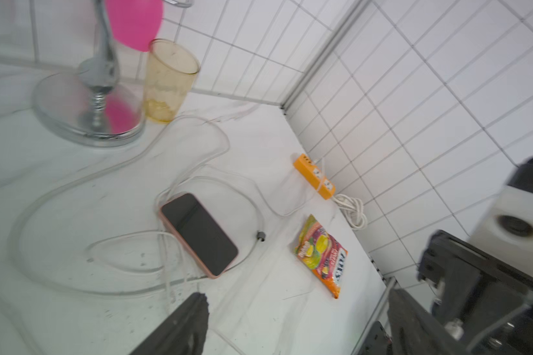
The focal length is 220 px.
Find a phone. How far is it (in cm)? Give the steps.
Position in the image: (187, 220)
Edge pixels: (170, 200), (227, 267)
Size in pixels = sqrt((227 - 170)^2 + (267 - 200)^2) = 88 px
Physical size ≈ 14.8 cm
Distance = focal length * physical size / size in pixels = 220 * 14.8 / 88 = 37.0 cm
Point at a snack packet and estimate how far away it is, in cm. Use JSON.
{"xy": [319, 250], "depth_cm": 52.4}
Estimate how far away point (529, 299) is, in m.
0.147
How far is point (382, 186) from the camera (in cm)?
69.2
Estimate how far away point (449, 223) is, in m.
0.601
